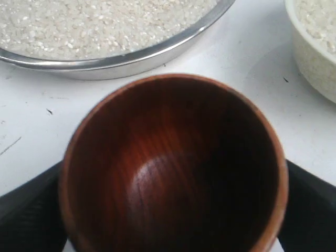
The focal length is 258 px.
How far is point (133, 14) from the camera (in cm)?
18.1
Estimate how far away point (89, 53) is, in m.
0.16
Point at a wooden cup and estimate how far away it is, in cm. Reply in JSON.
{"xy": [173, 168], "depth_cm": 12.7}
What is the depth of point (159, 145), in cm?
12.6
